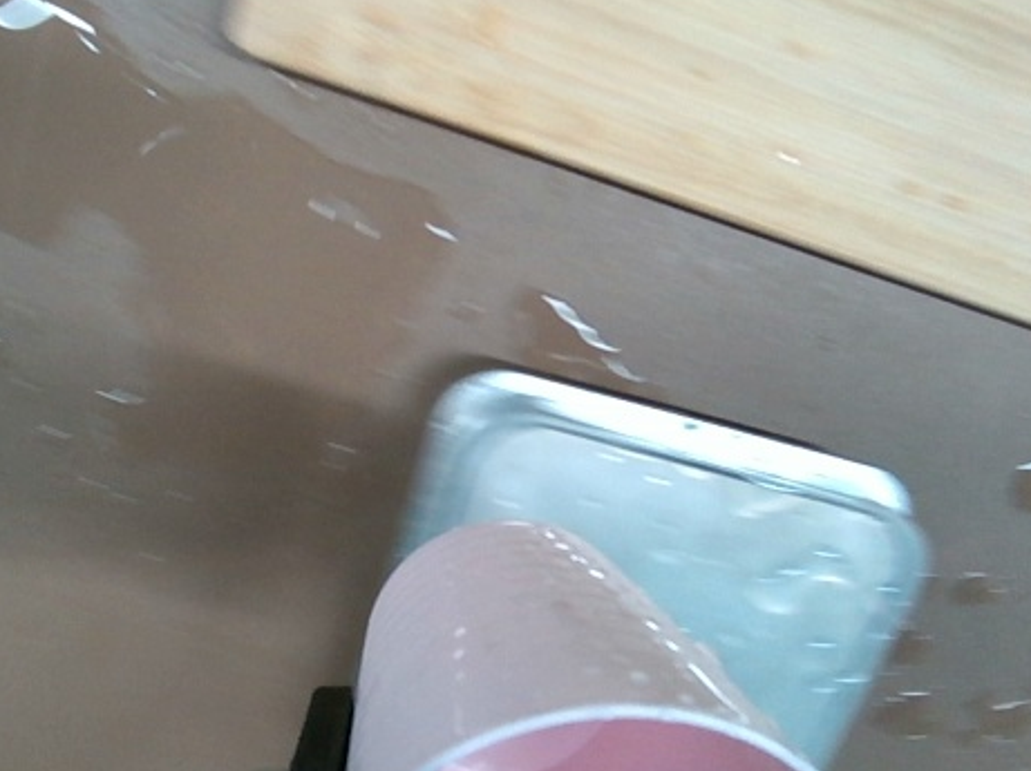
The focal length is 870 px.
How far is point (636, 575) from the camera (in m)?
0.245
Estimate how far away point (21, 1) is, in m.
0.227
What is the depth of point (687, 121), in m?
0.231
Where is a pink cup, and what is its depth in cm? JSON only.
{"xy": [524, 676], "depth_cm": 11.7}
